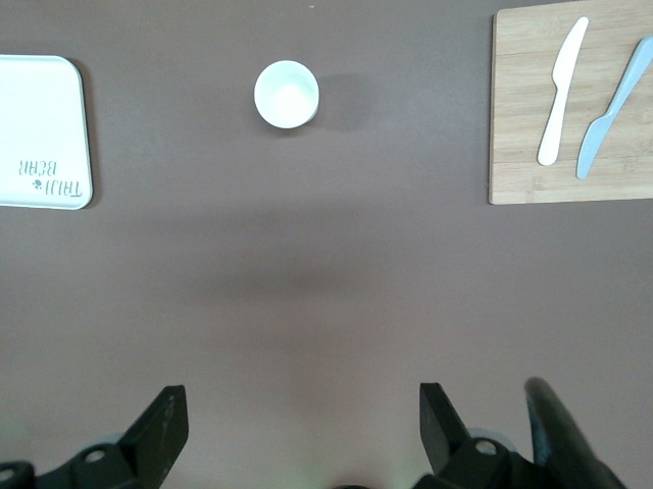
Measured at the fingertips, my distance to the cup seen at <287, 92> is 42.3 cm.
